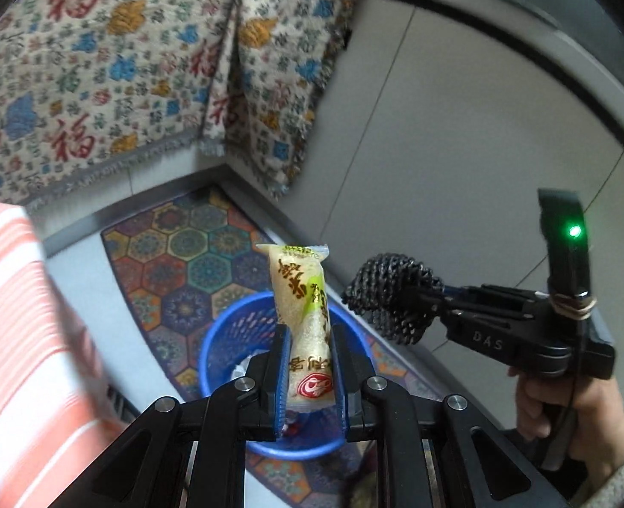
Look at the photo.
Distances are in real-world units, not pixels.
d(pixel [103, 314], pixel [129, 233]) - 11.3 in
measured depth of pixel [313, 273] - 5.2 in
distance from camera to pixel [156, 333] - 21.2 in
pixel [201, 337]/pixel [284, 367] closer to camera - pixel [284, 367]
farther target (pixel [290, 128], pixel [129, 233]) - pixel [129, 233]
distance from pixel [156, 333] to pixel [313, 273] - 22.9 in
